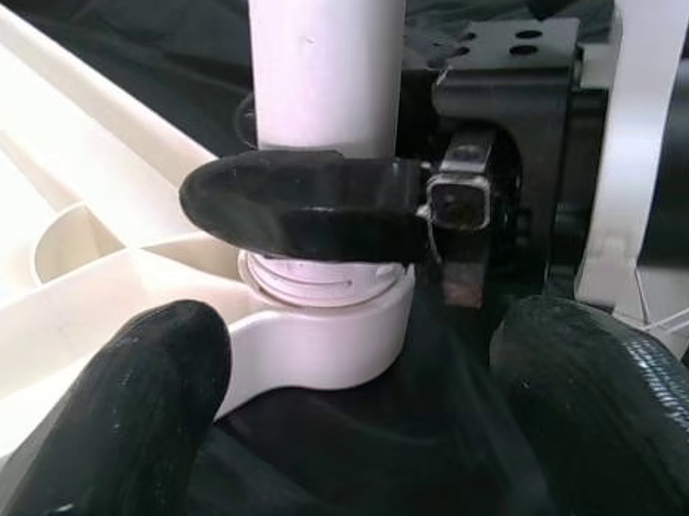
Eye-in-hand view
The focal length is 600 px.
- Who is nearer to the camera, the surface at <368, 114> or the surface at <598, 313>? Reply in plain English.
- The closer one is the surface at <598, 313>.
- Quick one: depth of the surface at <168, 167>? Reply in plain English.
- That's 8.5 inches.
- Depth to the surface at <81, 235>, please. Reply in plain English.
- About 7.6 inches from the camera.
